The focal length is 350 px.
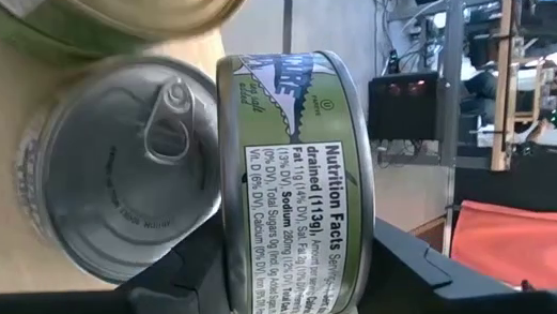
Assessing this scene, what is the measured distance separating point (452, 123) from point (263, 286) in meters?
2.731

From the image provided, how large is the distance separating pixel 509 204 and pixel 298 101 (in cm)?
444.8

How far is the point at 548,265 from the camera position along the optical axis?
3512 mm

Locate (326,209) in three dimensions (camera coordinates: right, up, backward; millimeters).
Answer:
(11, -12, -77)

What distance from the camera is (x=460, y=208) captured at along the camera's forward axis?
4.054 meters

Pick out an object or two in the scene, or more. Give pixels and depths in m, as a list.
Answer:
- silver-lidded can (122, 185): 0.110 m
- green-labelled can (294, 185): 0.076 m

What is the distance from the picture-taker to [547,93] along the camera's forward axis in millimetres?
3203

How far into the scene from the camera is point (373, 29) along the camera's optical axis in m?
2.674

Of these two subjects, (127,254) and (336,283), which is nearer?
(336,283)

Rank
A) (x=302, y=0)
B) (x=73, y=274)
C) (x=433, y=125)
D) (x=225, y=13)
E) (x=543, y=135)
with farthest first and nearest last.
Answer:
(x=543, y=135), (x=433, y=125), (x=302, y=0), (x=73, y=274), (x=225, y=13)

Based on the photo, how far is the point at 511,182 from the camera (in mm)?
3739

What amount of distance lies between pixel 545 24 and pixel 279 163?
3674 mm

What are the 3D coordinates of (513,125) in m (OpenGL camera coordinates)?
(1.841, 0.242, -2.785)

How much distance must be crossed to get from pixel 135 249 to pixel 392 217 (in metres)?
3.202

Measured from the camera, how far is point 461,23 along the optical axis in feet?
8.615

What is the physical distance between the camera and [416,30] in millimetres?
3000

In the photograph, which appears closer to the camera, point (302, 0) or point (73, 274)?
point (73, 274)

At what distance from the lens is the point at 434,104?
241.5cm
